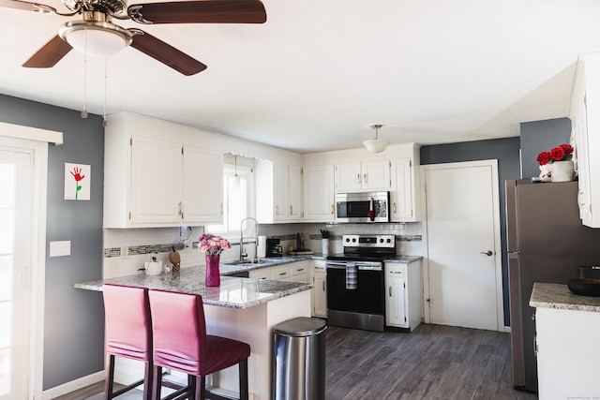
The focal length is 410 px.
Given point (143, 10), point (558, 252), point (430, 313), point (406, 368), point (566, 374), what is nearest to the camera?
point (143, 10)

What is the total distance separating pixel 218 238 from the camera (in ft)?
10.4

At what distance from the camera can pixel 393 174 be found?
17.7 ft

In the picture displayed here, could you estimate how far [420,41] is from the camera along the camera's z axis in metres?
2.24

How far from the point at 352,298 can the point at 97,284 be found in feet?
9.93

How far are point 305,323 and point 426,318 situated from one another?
3167 mm

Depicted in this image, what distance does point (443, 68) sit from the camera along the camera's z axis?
2.64 m

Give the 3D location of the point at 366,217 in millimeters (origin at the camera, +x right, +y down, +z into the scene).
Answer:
(877, 236, 5492)

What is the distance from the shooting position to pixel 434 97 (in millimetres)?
3271

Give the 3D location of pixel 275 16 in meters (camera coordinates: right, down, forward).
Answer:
(-0.12, -0.86, 1.94)

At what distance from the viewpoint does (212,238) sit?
123 inches

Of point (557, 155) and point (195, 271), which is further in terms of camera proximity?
point (195, 271)

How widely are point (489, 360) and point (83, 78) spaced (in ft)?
13.9

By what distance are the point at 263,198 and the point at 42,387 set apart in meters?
3.08

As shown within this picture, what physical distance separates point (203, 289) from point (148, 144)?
4.94 ft

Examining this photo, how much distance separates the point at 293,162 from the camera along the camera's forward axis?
19.3 feet

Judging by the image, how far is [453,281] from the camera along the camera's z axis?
207 inches

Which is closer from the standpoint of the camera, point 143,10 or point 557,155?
point 143,10

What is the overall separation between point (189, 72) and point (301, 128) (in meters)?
2.47

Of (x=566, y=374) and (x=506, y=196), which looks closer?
(x=566, y=374)

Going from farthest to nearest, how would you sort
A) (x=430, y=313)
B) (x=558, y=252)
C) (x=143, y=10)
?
(x=430, y=313)
(x=558, y=252)
(x=143, y=10)

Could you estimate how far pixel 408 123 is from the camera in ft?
13.6

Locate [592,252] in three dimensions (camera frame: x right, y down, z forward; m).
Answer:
(2.16, 0.39, 3.05)
